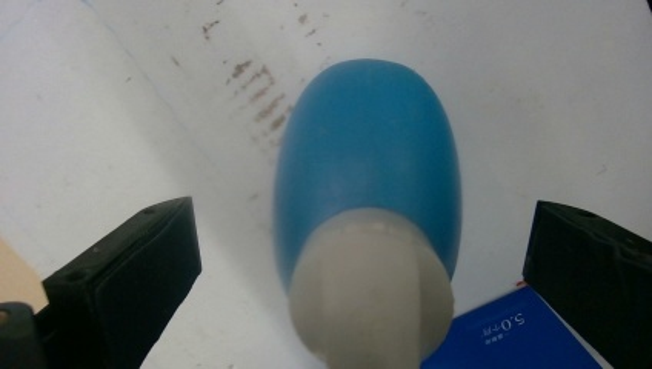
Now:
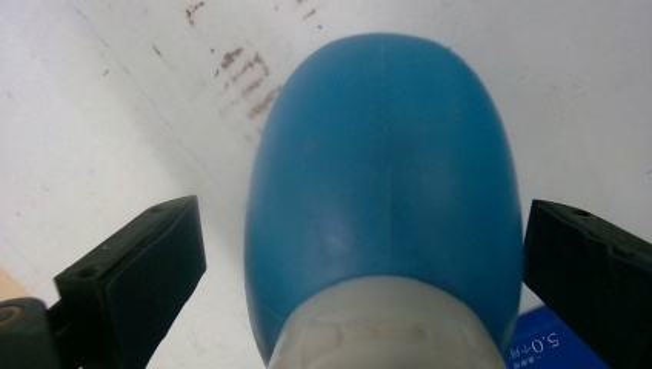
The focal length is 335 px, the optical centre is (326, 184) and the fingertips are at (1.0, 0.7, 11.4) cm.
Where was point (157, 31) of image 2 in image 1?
[177, 44]
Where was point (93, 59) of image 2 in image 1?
[118, 67]
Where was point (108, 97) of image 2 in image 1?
[130, 101]
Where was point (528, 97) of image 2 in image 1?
[496, 108]
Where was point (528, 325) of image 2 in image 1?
[501, 308]
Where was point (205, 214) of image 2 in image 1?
[206, 211]
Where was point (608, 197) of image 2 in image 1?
[566, 195]
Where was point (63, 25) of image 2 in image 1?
[93, 37]
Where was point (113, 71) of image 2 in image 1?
[135, 78]
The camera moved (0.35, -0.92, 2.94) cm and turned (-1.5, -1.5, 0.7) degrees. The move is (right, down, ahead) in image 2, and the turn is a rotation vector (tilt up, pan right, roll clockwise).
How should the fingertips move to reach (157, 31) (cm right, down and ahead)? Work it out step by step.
In image 1: (177, 44)
Lens distortion: small
With the camera's turn undone = (177, 44) rotated by (1.5, 1.5, -0.7) degrees = (184, 37)
Parallax in x = 184 - 157 = 27 px
Pixels from centre = 184 - 326 = -142 px
Depth = (focal length * move right - pixels from centre * move ahead) / parallax = (335 * 0.35 - (-142) * 2.94) / 27 = (117.25 - (-417.48)) / 27 = 534.73 / 27 = 19.8 cm
Right of the camera: about -10.1 cm
Down from the camera: about -9.2 cm
From the fingertips = (right, down, depth) - fingertips = (-10.1, -9.2, 19.8) - (1.0, 0.7, 11.4) = (-11.1, -9.9, 8.4) cm
Would the fingertips close on that exact spot? no
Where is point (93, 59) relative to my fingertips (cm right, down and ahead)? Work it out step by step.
In image 1: (118, 67)
Lens distortion: small
With the camera's turn undone = (118, 67) rotated by (1.5, 1.5, -0.7) degrees = (127, 62)
Parallax in x = 127 - 93 = 34 px
Pixels from centre = 127 - 326 = -199 px
Depth = (focal length * move right - pixels from centre * move ahead) / parallax = (335 * 0.35 - (-199) * 2.94) / 34 = (117.25 - (-585.06)) / 34 = 702.31 / 34 = 20.7 cm
Right of the camera: about -14.6 cm
Down from the camera: about -7.8 cm
From the fingertips = (right, down, depth) - fingertips = (-14.6, -7.8, 20.7) - (1.0, 0.7, 11.4) = (-15.6, -8.5, 9.3) cm
Would the fingertips close on that exact spot? no
